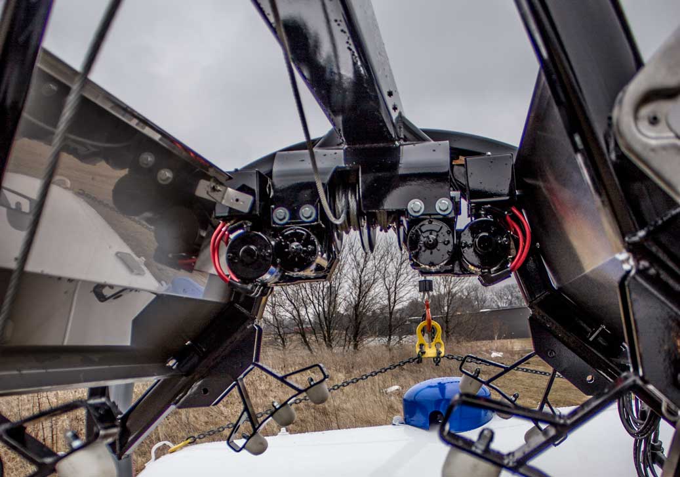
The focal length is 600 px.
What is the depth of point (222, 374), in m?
1.988
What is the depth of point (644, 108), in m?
1.019
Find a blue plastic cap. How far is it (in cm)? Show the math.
Position in the image: (438, 403)
Endpoints: (404, 399), (493, 414)
Size in pixels = sqrt((493 - 404)^2 + (414 - 399)^2) = 90 px
True size: about 33.9 cm
Distance from the camera = focal length * true size / size in pixels = 600 * 33.9 / 90 = 226.0 cm
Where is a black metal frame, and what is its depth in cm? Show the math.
Position in the image: (249, 406)
Endpoints: (227, 437), (319, 364)
Size in pixels = sqrt((319 - 227)^2 + (437 - 364)^2) = 117 px
True size: about 39.3 cm
Distance from the camera = focal length * true size / size in pixels = 600 * 39.3 / 117 = 201.5 cm
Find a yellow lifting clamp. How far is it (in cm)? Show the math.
Position in the image: (434, 337)
Endpoints: (425, 300), (435, 363)
Size in pixels = sqrt((435 - 425)^2 + (363 - 300)^2) = 64 px
True size: about 24.2 cm
Distance from the camera = focal length * true size / size in pixels = 600 * 24.2 / 64 = 226.9 cm
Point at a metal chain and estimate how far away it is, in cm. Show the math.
Position in the image: (362, 379)
Endpoints: (187, 439), (560, 376)
Size in pixels = sqrt((560 - 187)^2 + (439 - 376)^2) = 378 px
True size: about 161.1 cm
Distance from the camera = focal length * true size / size in pixels = 600 * 161.1 / 378 = 255.7 cm
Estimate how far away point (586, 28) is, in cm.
112.4
